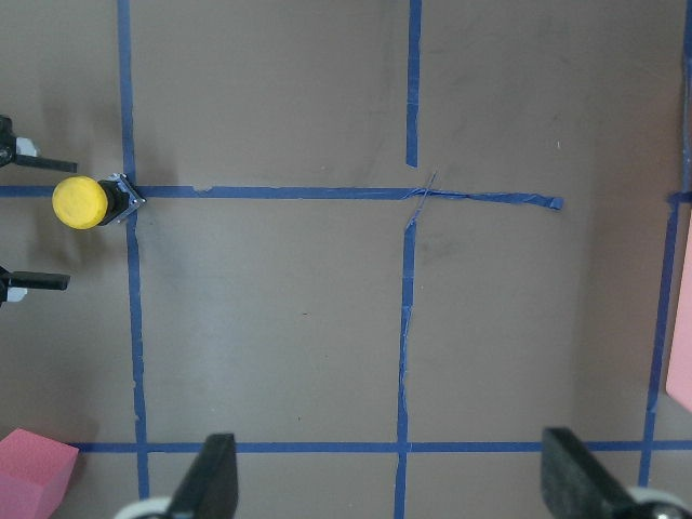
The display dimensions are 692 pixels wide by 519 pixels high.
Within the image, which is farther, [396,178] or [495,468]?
[495,468]

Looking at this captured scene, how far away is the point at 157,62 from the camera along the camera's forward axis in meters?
0.415

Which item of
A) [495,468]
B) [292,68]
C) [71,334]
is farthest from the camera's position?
[495,468]

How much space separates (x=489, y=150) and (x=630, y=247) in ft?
0.515

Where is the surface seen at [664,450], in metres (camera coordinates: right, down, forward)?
(0.307, 0.183, 0.483)

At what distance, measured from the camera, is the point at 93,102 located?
419mm

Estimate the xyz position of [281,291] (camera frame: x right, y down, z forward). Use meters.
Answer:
(-0.059, 0.027, 0.448)

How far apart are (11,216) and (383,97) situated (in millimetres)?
336

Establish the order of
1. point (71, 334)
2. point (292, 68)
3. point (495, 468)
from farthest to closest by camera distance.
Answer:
point (495, 468)
point (71, 334)
point (292, 68)

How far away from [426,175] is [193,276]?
0.223 m

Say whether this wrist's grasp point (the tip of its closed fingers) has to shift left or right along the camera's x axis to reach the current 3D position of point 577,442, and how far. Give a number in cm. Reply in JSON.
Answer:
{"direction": "right", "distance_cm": 4.9}

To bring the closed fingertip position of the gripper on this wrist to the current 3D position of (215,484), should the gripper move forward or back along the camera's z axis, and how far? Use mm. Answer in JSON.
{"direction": "back", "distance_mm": 36}

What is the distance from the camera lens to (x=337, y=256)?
1.458ft

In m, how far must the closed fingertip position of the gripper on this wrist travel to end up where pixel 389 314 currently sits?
0.295

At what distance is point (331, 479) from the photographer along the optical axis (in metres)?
0.477

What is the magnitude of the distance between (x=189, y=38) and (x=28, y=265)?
0.791 ft

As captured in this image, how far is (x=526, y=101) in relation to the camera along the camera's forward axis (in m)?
0.428

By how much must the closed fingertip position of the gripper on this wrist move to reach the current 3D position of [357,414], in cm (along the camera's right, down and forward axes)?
(-0.3, 8.5, 30.8)

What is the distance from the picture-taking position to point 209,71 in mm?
417

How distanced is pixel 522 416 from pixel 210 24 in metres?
0.445

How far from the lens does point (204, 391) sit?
1.512 feet

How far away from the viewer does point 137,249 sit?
0.439 meters

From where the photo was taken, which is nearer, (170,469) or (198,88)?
(198,88)

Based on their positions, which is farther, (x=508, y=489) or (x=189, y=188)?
(x=508, y=489)

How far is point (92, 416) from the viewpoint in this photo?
46.2cm

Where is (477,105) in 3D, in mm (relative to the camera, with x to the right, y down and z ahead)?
(111, -133, 428)

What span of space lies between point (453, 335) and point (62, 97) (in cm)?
39.5
